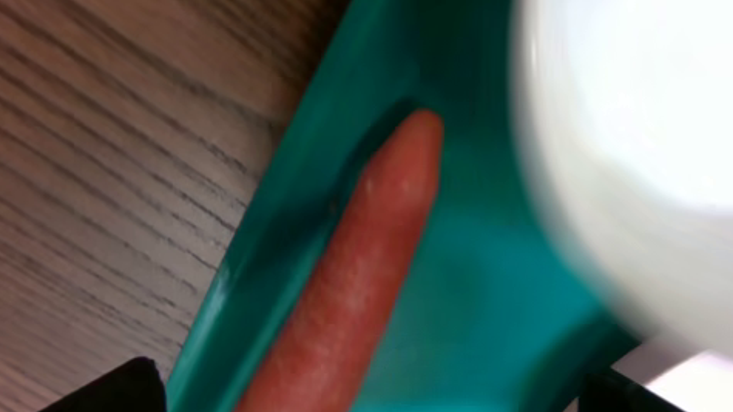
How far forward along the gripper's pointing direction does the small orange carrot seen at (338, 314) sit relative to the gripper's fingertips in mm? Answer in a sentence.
In the pointing direction, the distance still to close between the jaws and the small orange carrot seen at (338, 314) is 19 millimeters.

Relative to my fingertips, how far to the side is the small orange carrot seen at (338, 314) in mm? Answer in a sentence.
Centering the tool tip on the small orange carrot seen at (338, 314) calls for a sideways translation of 6 millimeters left.

